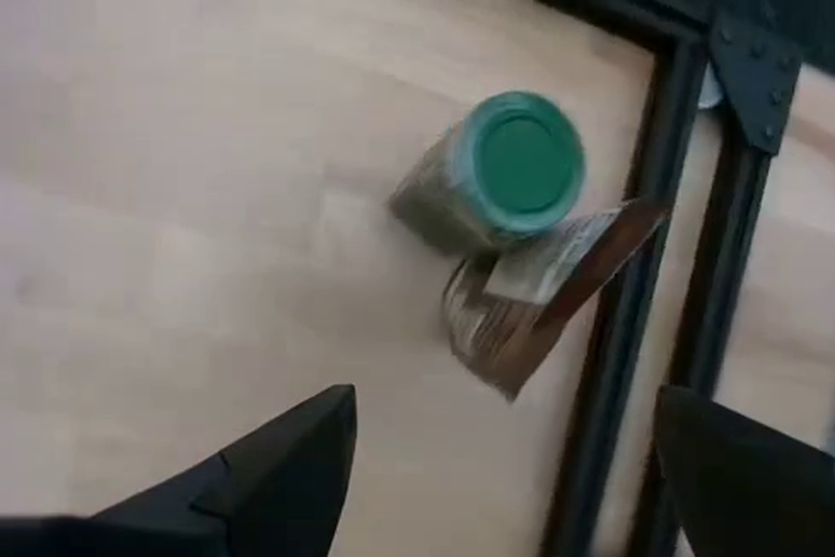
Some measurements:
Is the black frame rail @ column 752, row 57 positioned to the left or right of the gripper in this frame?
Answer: Right.
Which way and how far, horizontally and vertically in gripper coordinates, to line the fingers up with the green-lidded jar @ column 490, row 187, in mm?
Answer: 1 mm right, 31 mm up.
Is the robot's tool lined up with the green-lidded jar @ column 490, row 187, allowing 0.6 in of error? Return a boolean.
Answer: False
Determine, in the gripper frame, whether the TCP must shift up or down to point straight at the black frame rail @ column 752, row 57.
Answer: Up.
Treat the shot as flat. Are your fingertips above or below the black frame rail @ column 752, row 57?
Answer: Below.
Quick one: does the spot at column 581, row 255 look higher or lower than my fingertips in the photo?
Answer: Higher.
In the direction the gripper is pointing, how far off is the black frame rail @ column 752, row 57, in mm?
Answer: 230 mm.
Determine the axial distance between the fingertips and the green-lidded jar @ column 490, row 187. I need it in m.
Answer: 0.083 m.
